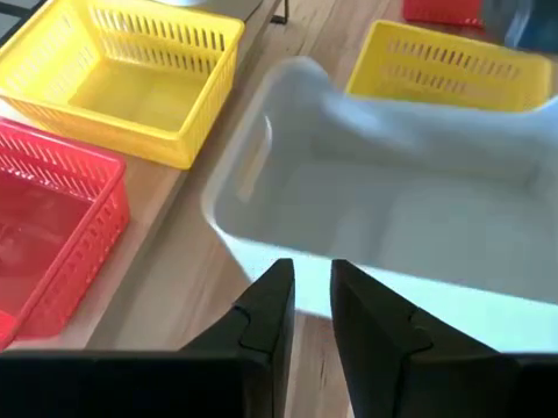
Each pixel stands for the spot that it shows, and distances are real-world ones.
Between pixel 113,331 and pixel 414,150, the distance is 11 inches.
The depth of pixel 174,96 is 14 inches.
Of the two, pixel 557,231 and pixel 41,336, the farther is pixel 557,231.
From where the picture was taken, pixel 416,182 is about 13 inches away.
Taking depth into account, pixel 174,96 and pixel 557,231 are 14 inches apart.
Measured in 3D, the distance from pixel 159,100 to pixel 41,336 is 9 inches.
